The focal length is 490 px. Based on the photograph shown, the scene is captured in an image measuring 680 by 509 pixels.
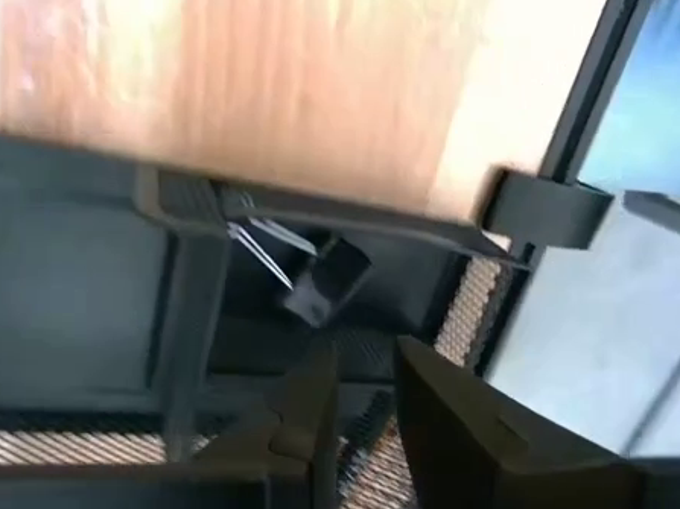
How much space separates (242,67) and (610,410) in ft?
6.296

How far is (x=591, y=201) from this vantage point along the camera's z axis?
18.9 cm

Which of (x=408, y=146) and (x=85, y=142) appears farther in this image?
(x=408, y=146)

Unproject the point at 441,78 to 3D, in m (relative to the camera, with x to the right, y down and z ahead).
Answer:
(0.032, -0.056, 0.159)

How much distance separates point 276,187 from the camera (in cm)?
15.5

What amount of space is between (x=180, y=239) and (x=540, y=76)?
0.428 ft

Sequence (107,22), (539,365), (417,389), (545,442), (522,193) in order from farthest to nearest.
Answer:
(539,365) → (522,193) → (107,22) → (417,389) → (545,442)

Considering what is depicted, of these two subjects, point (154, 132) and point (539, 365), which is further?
point (539, 365)

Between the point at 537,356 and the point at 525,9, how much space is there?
1.450 metres

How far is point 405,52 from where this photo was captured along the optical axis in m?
0.152

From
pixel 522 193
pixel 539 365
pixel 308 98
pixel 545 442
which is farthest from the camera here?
pixel 539 365

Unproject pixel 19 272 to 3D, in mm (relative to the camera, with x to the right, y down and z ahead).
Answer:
(-92, 5, 135)

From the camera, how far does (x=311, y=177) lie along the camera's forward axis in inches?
6.24

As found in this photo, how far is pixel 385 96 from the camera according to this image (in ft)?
0.511

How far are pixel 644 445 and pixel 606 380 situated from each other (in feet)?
1.575

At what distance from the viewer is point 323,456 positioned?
0.067m

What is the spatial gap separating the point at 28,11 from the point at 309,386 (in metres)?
0.115

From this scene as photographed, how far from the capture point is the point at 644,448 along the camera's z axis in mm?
1873

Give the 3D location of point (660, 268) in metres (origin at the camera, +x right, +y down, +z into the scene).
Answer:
(0.914, 0.040, 1.441)

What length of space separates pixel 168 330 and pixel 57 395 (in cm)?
4.3

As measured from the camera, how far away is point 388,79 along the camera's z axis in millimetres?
154

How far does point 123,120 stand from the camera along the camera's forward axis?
0.441 ft

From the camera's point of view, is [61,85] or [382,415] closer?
[61,85]
